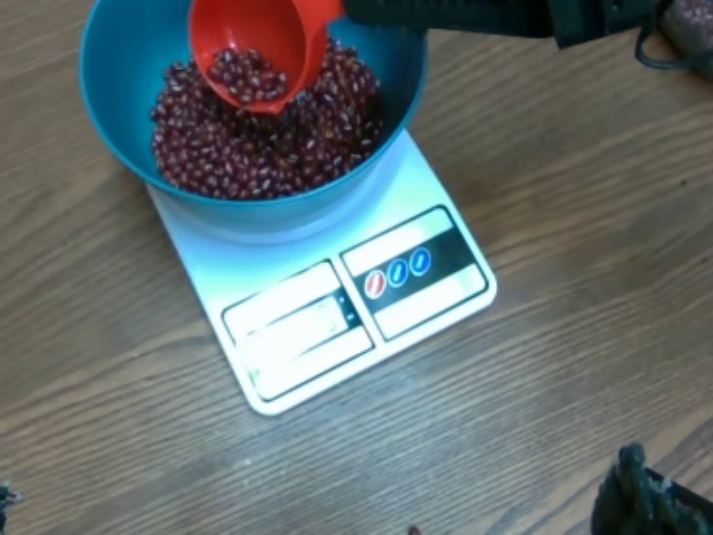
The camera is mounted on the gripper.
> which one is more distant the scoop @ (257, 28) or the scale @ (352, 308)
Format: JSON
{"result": "scale"}
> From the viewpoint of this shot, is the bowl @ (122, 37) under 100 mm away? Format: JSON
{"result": false}
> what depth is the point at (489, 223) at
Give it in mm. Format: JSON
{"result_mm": 388}
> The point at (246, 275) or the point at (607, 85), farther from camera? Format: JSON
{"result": "point at (607, 85)"}
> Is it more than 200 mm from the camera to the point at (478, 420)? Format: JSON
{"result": true}
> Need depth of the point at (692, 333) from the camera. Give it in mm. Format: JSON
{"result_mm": 371}
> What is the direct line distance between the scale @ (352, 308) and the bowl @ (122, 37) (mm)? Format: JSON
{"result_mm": 189}
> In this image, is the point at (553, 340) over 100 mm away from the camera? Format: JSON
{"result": true}
